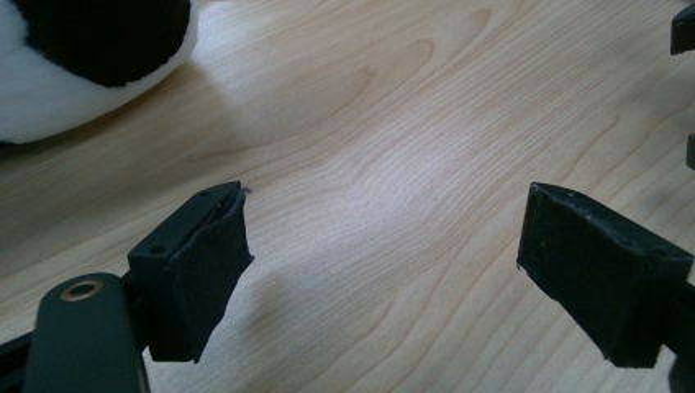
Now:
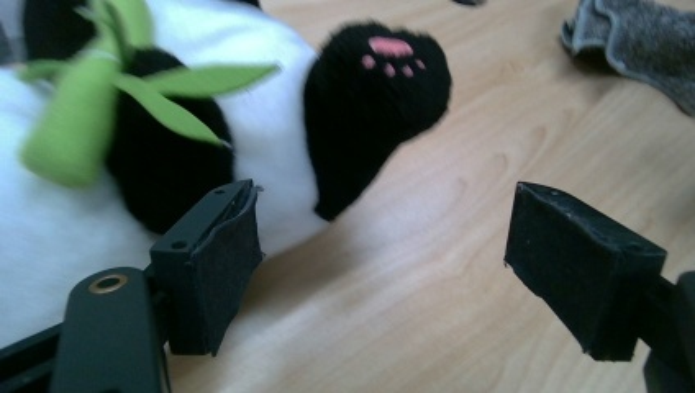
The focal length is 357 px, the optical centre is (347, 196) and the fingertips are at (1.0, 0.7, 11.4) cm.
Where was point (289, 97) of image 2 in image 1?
out of view
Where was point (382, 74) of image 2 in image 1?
out of view
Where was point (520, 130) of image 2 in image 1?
[456, 13]
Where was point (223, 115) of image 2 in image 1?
out of view
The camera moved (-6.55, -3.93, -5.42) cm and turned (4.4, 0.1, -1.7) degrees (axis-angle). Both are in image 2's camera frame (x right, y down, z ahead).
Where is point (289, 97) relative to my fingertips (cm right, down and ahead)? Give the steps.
In image 1: out of view, so can't triangulate
Depth: about 13.3 cm
Right of the camera = (x - centre x) * depth / focal length = (289 - 347) * 13.3 / 357 = -2.2 cm
Down from the camera = (y - centre y) * depth / focal length = (97 - 196) * 13.3 / 357 = -3.7 cm
Offset = (right, down, depth) - fingertips = (-2.2, -3.7, 13.3) - (1.0, 0.7, 11.4) = (-3.2, -4.4, 1.9) cm
Would the fingertips close on that exact spot? no
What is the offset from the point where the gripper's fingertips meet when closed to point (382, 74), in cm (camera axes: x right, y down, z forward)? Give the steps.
In image 1: out of view, so can't triangulate
Depth: about 12.1 cm
Right of the camera = (x - centre x) * depth / focal length = (382 - 347) * 12.1 / 357 = 1.2 cm
Down from the camera = (y - centre y) * depth / focal length = (74 - 196) * 12.1 / 357 = -4.1 cm
Offset = (right, down, depth) - fingertips = (1.2, -4.1, 12.1) - (1.0, 0.7, 11.4) = (0.2, -4.8, 0.7) cm
Would the fingertips close on that exact spot? no
